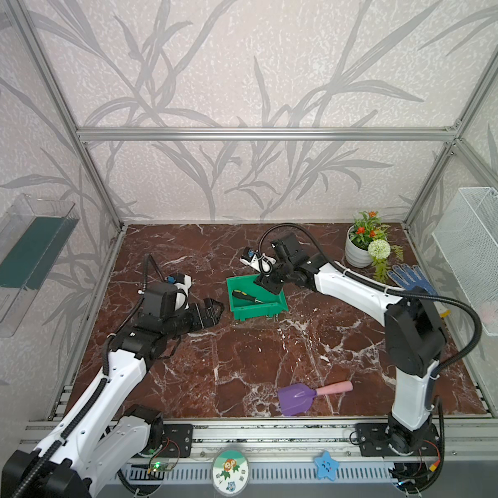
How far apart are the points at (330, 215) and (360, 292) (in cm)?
74.0
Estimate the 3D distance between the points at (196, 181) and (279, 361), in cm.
68.9
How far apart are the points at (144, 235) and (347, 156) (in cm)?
81.5
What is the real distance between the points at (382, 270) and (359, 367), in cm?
30.5
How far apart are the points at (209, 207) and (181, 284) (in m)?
0.550
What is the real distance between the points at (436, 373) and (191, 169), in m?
0.921
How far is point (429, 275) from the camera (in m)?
1.133
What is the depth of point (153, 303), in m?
0.606
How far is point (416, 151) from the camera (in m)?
1.042
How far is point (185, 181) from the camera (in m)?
1.128
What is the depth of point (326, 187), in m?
1.165
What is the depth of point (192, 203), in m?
1.211
